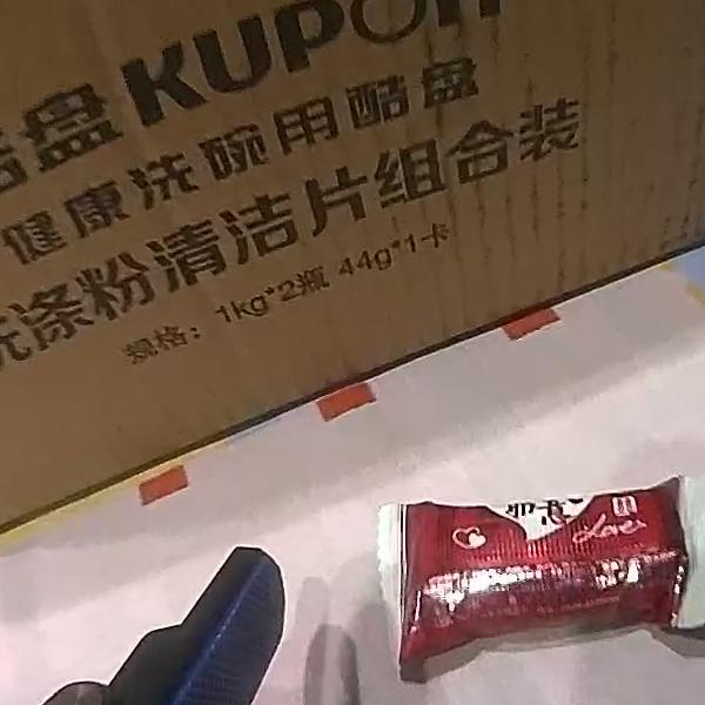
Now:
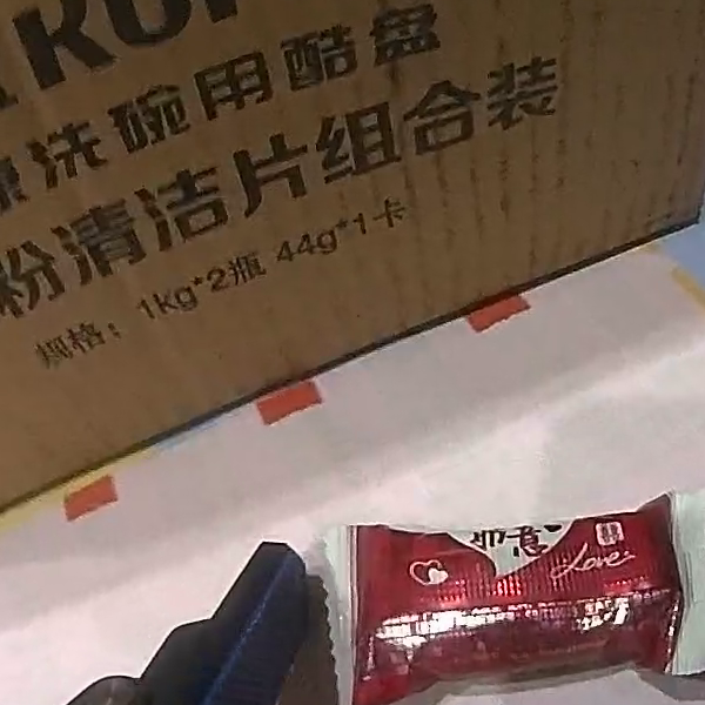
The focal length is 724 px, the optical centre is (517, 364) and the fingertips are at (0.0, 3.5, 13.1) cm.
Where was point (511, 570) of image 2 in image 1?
[539, 536]
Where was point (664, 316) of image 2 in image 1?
[677, 326]
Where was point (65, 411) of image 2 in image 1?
[147, 405]
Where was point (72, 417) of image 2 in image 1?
[153, 411]
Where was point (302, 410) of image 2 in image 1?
[357, 408]
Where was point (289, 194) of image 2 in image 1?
[351, 217]
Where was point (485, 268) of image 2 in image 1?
[519, 283]
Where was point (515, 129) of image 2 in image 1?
[544, 161]
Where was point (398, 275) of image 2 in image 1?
[443, 289]
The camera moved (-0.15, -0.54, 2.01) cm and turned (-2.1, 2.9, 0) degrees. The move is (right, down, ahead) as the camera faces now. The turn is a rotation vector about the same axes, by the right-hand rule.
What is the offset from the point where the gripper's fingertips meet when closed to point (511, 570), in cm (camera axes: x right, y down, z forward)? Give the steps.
Match in image 1: (539, 536)
Lens distortion: small
Without the rotation = (539, 536) rotated by (2.1, -2.9, 0) degrees = (502, 508)
Parallax in y = 508 - 570 = -62 px
Pixels from centre = 508 - 364 = 144 px
Depth = (focal length * move down - pixels from centre * move ahead) / parallax = (724 * (-0.54) - 144 * 2.01) / (-62) = (-390.96 - 289.44) / (-62) = -680.4 / (-62) = 11.0 cm
Right of the camera = (x - centre x) * depth / focal length = (511 - 517) * 11.0 / 724 = -0.1 cm
Down from the camera = (y - centre y) * depth / focal length = (570 - 364) * 11.0 / 724 = 3.1 cm
Offset = (right, down, depth) - fingertips = (-0.1, 3.1, 11.0) - (0.0, 3.5, 13.1) = (-0.1, -0.4, -2.1) cm
Between the fingers? yes
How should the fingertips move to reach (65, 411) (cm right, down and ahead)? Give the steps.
Match in image 1: (147, 405)
Lens distortion: too large to triangulate
Estimated depth: about 12.0 cm
Right of the camera: about -8.7 cm
Down from the camera: about 0.9 cm
Offset = (right, down, depth) - fingertips = (-8.7, 0.9, 12.0) - (0.0, 3.5, 13.1) = (-8.7, -2.6, -1.1) cm
Between the fingers? no
